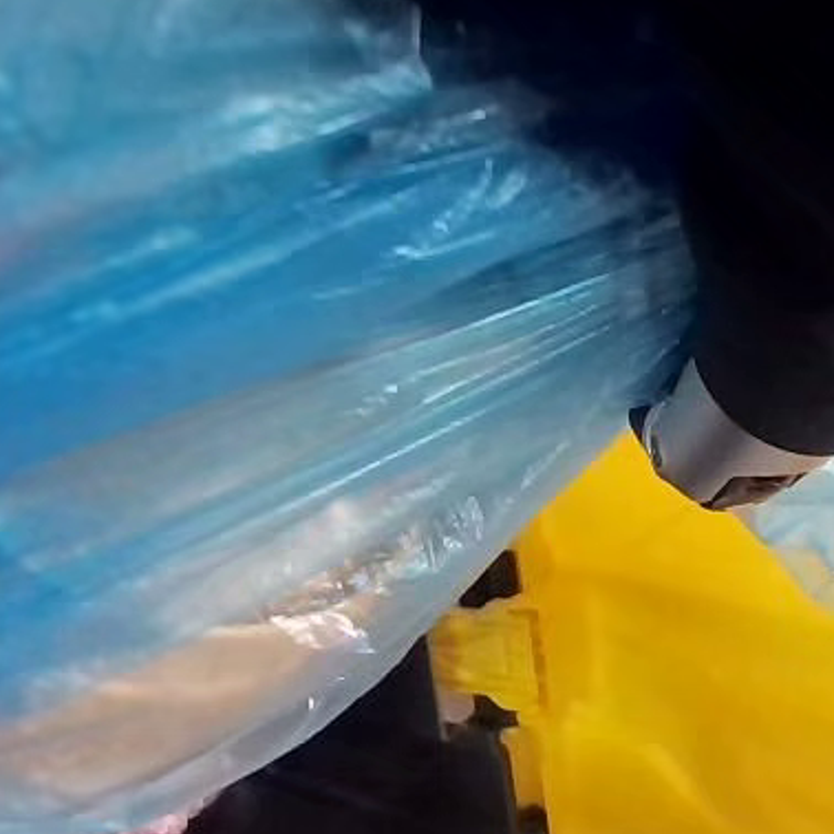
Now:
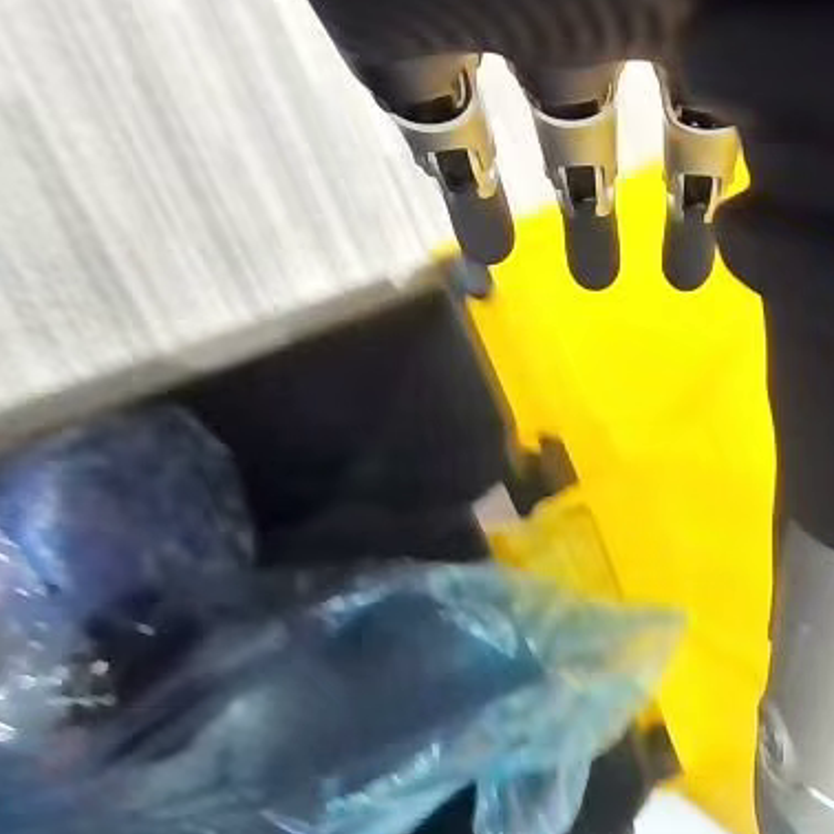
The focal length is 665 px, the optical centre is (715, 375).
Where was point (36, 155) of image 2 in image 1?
hidden
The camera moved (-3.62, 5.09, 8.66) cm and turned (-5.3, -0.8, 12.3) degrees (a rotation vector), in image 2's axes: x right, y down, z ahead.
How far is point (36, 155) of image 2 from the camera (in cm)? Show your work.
Match in image 1: hidden, so can't triangulate
Depth by eye: about 48.1 cm
